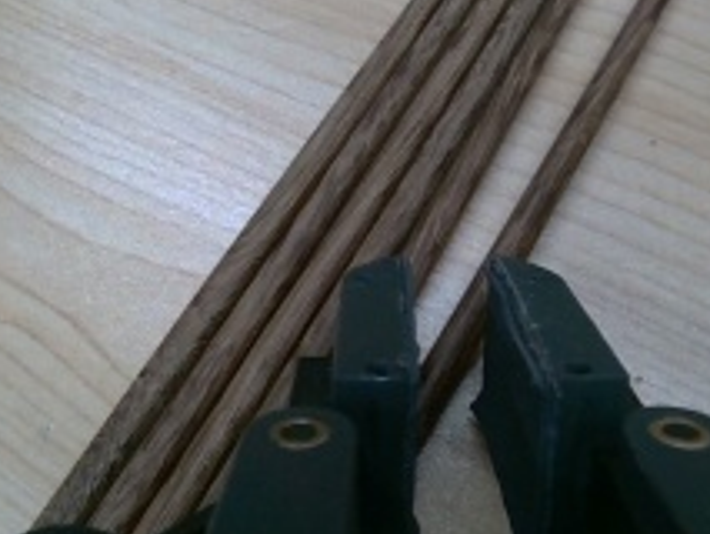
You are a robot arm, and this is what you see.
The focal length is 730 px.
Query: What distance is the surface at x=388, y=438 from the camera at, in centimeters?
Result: About 7.3 centimeters from the camera.
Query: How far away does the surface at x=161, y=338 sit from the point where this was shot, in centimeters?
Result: It's about 12.3 centimeters away.
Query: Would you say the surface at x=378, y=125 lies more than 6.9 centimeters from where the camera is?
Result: Yes.
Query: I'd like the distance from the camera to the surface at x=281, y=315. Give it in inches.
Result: Depth: 4.6 inches.
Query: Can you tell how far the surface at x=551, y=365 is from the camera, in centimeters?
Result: 7.3 centimeters.
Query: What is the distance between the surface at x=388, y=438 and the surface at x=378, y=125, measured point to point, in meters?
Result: My estimate is 0.069 meters.
